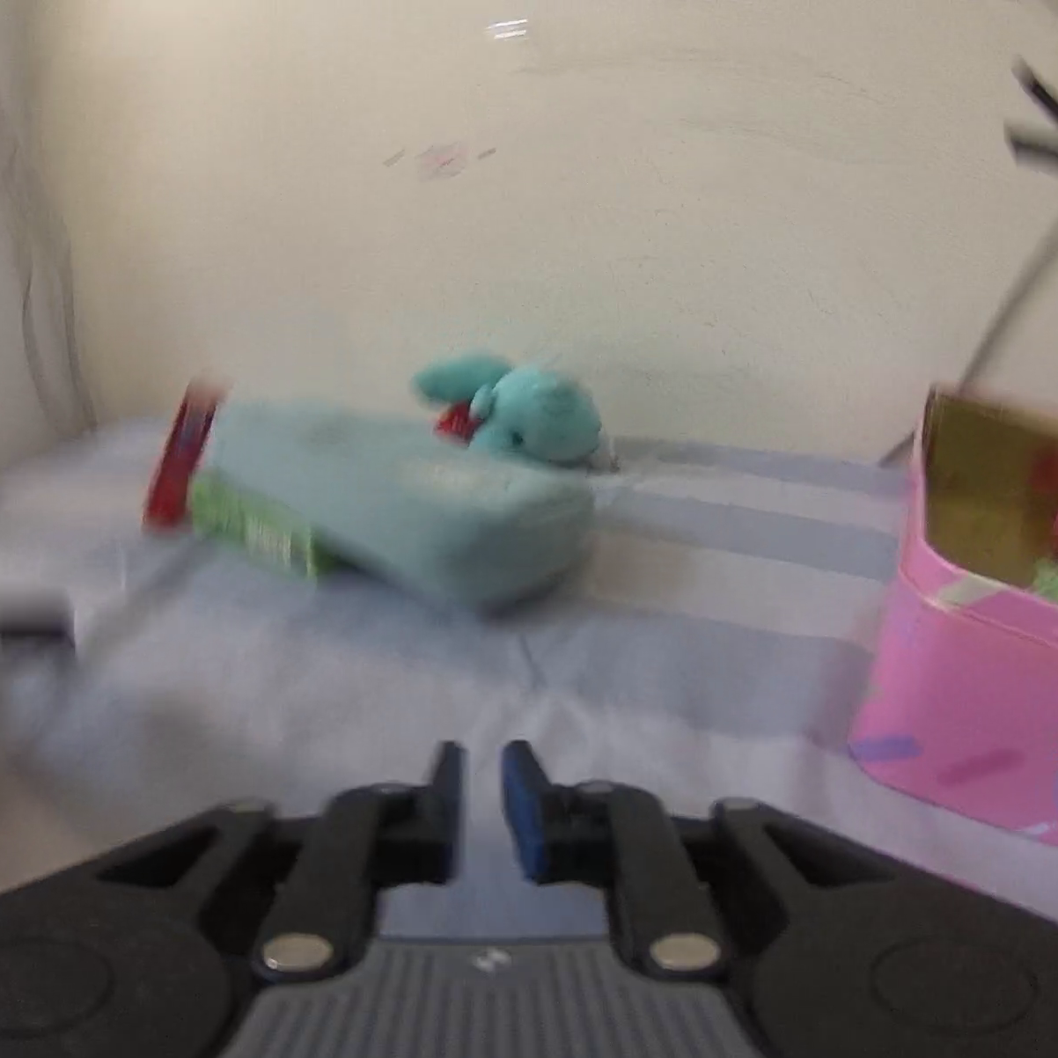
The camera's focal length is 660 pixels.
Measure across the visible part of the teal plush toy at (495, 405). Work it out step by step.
Physical size ≈ 11.8 cm
Endpoints: (416, 386), (600, 432)
Apparent size = sqrt((600 - 416)^2 + (432 - 386)^2) = 190 px
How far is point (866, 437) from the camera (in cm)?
40.3
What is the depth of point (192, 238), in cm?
51.8
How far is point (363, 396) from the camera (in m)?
0.551
